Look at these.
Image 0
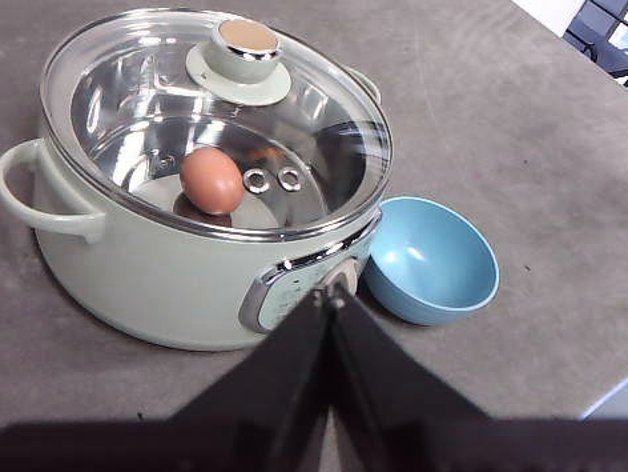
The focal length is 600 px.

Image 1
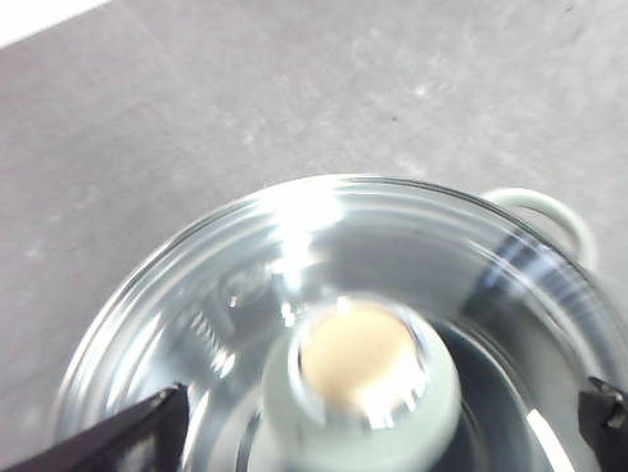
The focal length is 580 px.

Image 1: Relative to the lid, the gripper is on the left.
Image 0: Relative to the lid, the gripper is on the right.
